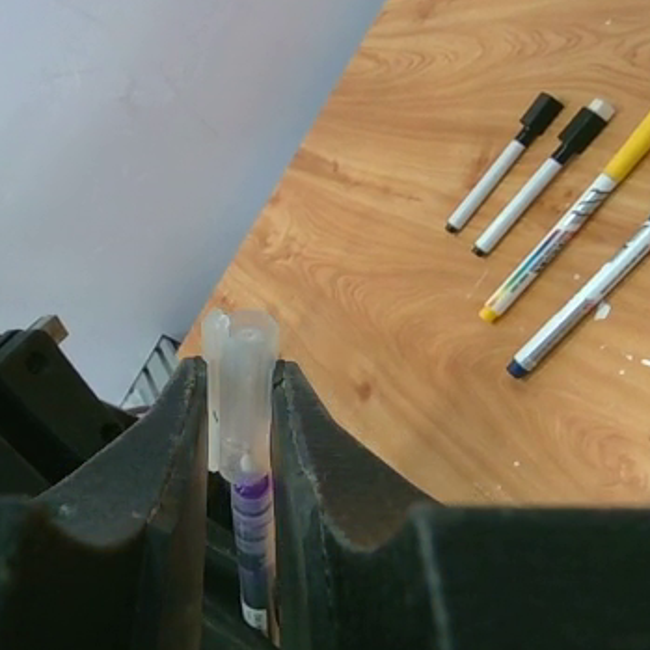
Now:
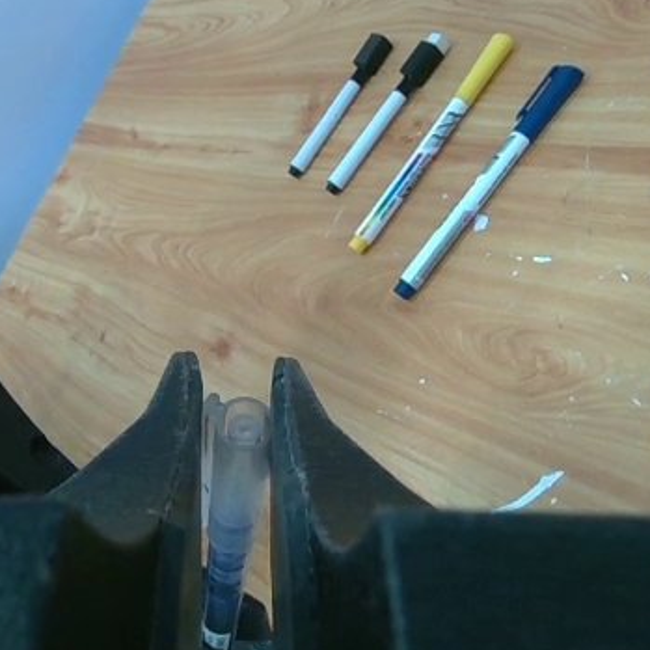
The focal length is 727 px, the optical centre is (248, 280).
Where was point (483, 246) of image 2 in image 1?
[599, 337]
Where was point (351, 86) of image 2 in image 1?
[514, 146]
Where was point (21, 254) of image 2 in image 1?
[235, 267]
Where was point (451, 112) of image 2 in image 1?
[596, 189]
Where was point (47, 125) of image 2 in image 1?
[270, 148]
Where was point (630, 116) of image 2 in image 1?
out of view
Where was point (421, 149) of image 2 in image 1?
[560, 225]
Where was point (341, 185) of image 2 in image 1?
[488, 249]
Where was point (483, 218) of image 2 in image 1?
[605, 307]
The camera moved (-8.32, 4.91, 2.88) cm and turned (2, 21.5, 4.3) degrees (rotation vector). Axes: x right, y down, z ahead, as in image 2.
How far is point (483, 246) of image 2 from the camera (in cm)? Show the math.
In image 1: (599, 337)
Lens distortion: small
With the camera's turn undone = (599, 337) rotated by (-2, -21.5, -4.3) degrees = (307, 342)
Parallax in x = 307 - 483 = -176 px
Pixels from centre = 307 - 248 = 59 px
Depth = (focal length * move right - pixels from centre * move ahead) / parallax = (727 * (-8.32) - 59 * 2.88) / (-176) = (-6048.64 - 169.92) / (-176) = -6218.56 / (-176) = 35.3 cm
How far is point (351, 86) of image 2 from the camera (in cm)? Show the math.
In image 1: (514, 146)
Lens distortion: small
With the camera's turn undone = (514, 146) rotated by (-2, -21.5, -4.3) degrees = (221, 171)
Parallax in x = 221 - 351 = -130 px
Pixels from centre = 221 - 248 = -27 px
Depth = (focal length * move right - pixels from centre * move ahead) / parallax = (727 * (-8.32) - (-27) * 2.88) / (-130) = (-6048.64 - (-77.76)) / (-130) = -5970.88 / (-130) = 45.9 cm
